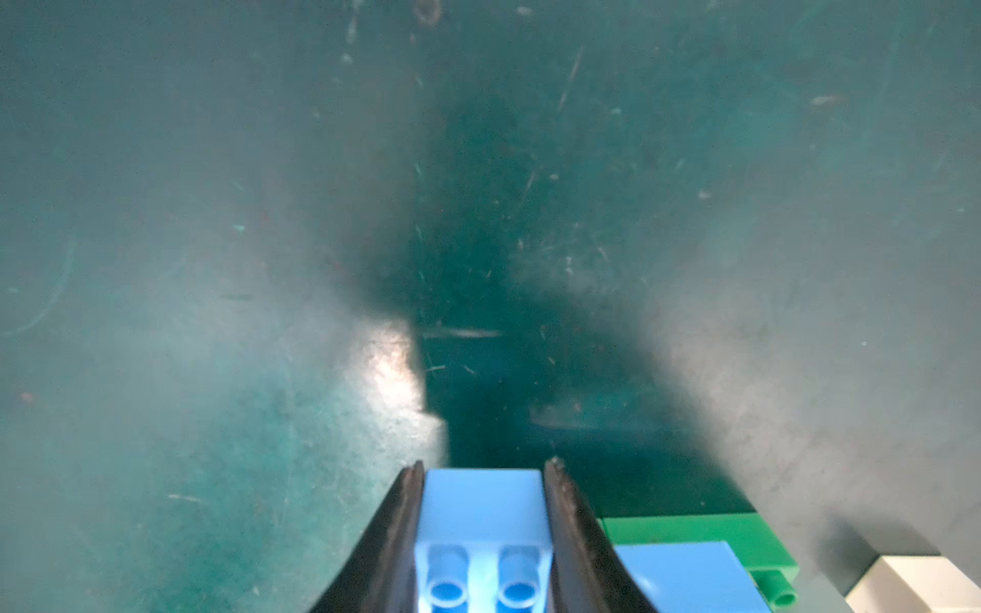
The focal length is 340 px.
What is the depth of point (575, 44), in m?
0.07
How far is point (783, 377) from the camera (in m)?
0.11
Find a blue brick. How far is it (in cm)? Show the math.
Position in the image: (485, 537)
Edge pixels: (416, 540), (551, 540)
Apparent span = 551 − 416 = 135 px
Physical span ≈ 3.0 cm
Depth = focal length × physical span / apparent span = 340 × 3.0 / 135 = 7.6 cm
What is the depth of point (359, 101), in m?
0.07
